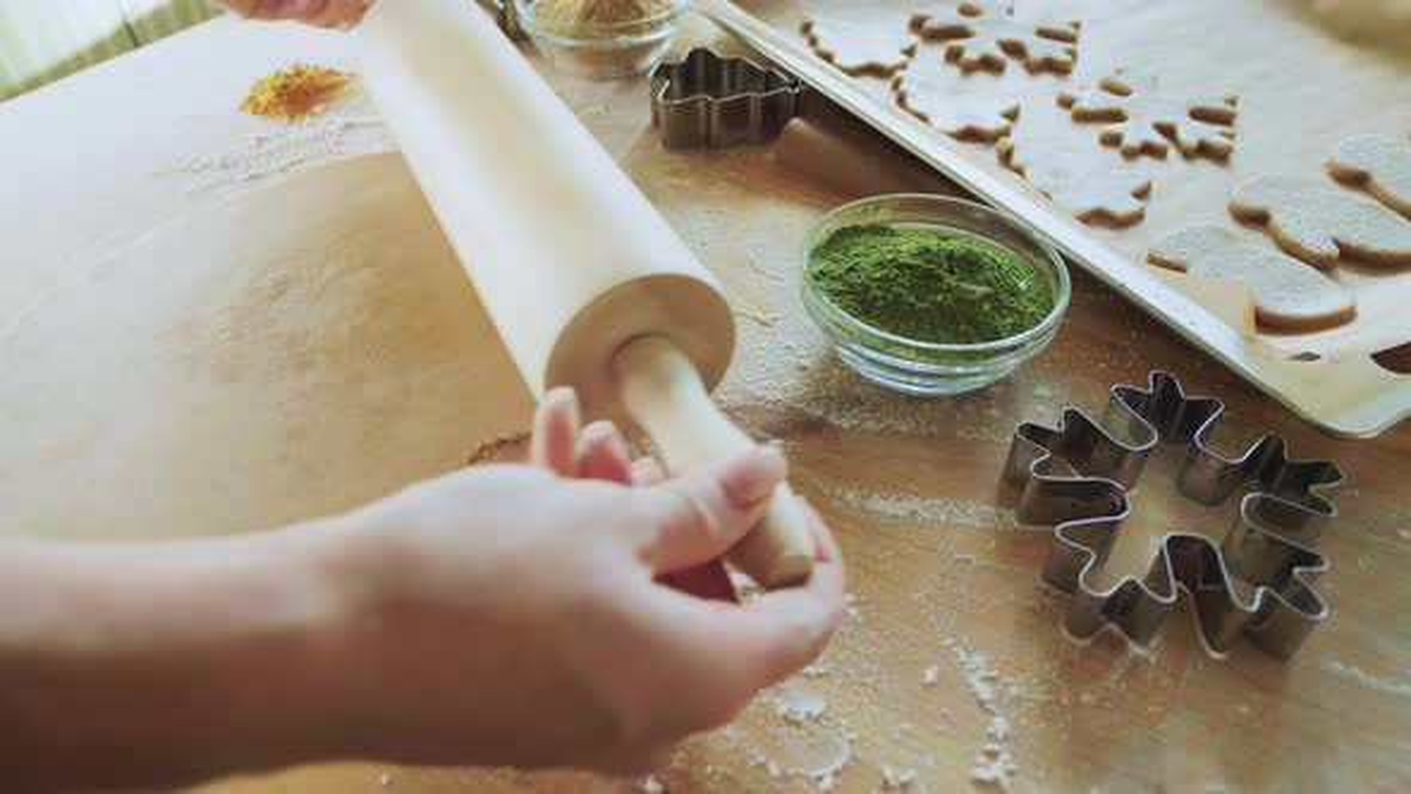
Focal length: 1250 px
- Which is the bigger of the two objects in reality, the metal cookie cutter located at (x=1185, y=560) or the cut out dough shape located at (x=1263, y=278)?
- Comparing the metal cookie cutter located at (x=1185, y=560) with the cut out dough shape located at (x=1263, y=278) by longest dimension, the larger is the metal cookie cutter.
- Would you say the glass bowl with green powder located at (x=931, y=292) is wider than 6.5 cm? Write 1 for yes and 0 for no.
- 1
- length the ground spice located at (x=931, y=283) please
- The actual length of the ground spice located at (x=931, y=283) is close to 8.1 cm.
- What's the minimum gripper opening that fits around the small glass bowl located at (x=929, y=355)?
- The true width of the small glass bowl located at (x=929, y=355) is 8.3 cm.
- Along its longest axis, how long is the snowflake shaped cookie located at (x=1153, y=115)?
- End to end, the snowflake shaped cookie located at (x=1153, y=115) spans about 7.6 cm.
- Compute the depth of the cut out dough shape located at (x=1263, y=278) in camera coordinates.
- The camera sees the cut out dough shape located at (x=1263, y=278) at a depth of 44.3 cm.
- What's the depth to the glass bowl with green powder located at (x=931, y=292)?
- The depth of the glass bowl with green powder located at (x=931, y=292) is 40.1 cm.
